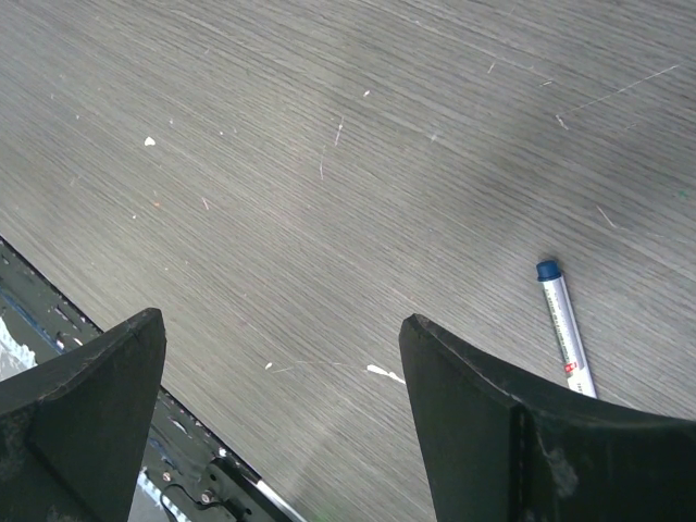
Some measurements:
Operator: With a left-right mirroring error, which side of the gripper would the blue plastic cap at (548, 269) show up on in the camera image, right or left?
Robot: left
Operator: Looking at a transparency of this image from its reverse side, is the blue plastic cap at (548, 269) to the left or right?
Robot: left
